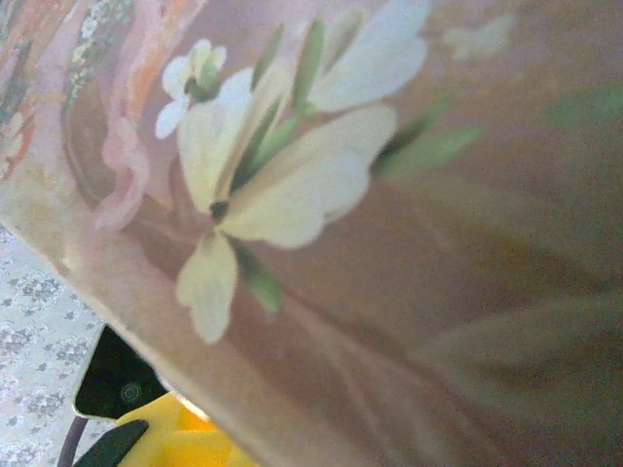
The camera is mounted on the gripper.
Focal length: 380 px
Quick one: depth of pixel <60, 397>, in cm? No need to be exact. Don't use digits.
Sixty-one centimetres.

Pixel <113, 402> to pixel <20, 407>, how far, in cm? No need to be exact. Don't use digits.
Sixty centimetres.

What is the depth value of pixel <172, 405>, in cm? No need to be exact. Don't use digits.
Seven centimetres.

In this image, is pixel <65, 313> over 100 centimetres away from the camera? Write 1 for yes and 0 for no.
0

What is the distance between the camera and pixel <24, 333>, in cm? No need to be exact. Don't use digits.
Fifty-nine centimetres.

